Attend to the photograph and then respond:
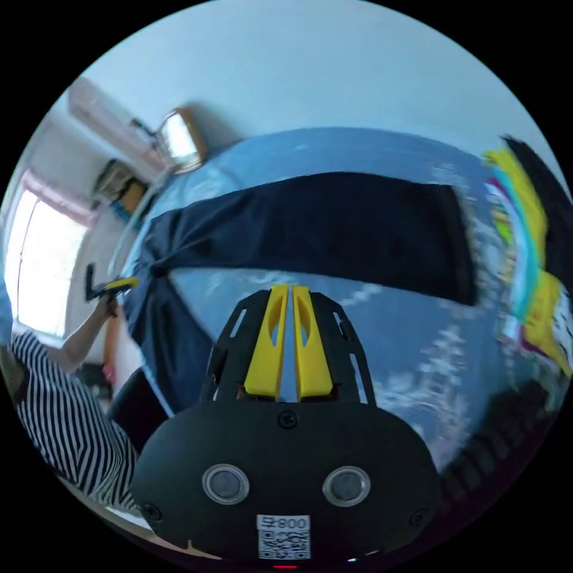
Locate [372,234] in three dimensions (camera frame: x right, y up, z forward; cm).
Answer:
(14.0, 9.9, 25.7)

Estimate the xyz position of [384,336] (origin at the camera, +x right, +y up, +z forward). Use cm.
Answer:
(14.5, -6.6, 22.9)

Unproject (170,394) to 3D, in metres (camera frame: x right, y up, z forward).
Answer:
(-0.327, -0.278, 0.346)

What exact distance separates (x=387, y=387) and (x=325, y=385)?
8.53 inches

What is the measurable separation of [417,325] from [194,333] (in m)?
0.46

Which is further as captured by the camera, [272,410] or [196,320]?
[196,320]

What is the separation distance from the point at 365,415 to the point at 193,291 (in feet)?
1.45

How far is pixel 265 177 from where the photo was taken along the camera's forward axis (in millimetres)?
430

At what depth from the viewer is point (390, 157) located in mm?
299

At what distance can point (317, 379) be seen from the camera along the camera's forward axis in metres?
0.06

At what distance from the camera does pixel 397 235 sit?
9.56 inches

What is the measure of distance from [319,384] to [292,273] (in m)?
0.26

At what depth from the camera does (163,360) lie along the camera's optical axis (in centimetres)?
38.3

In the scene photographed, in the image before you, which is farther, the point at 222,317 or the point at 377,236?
the point at 222,317

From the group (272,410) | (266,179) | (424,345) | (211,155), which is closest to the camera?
(272,410)

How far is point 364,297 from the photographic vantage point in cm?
25.3

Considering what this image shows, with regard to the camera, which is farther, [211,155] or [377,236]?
[211,155]

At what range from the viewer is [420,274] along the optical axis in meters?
0.22

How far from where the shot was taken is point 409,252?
0.768 feet

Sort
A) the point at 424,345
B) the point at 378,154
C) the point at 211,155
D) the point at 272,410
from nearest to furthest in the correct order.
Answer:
1. the point at 272,410
2. the point at 424,345
3. the point at 378,154
4. the point at 211,155

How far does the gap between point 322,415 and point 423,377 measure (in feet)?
0.82

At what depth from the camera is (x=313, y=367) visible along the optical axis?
0.223 ft

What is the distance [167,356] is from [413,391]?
563 mm
